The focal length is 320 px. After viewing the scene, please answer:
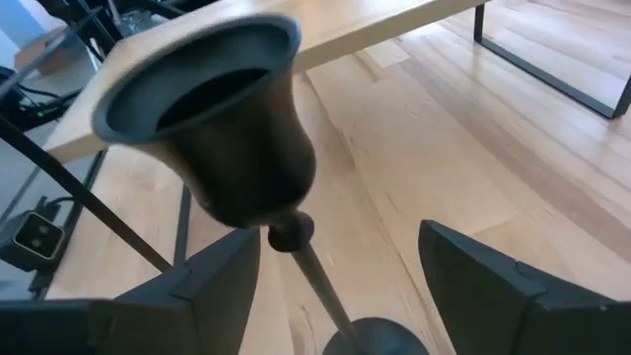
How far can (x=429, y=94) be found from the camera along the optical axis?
0.364 m

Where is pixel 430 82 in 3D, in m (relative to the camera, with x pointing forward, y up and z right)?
(0.379, 0.115, 0.140)

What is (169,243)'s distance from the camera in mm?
317

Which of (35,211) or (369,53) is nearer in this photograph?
(35,211)

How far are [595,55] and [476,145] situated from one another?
0.177 meters

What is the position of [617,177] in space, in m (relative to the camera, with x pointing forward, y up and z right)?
(0.232, 0.001, 0.224)

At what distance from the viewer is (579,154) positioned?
0.254 meters

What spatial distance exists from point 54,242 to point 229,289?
0.380 meters

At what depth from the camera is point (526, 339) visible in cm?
6.1

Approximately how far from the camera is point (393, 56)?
0.445 meters

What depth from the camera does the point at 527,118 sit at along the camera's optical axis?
11.64 inches

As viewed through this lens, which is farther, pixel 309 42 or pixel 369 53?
pixel 369 53

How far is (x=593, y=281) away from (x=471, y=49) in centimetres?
30.9

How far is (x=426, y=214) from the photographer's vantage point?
0.843 feet

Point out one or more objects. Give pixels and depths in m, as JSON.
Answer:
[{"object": "cup", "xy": [213, 117], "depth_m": 0.038}]

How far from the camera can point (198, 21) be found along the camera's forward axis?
294 millimetres

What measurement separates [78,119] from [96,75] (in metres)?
0.084

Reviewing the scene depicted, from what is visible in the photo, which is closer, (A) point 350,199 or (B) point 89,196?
(B) point 89,196
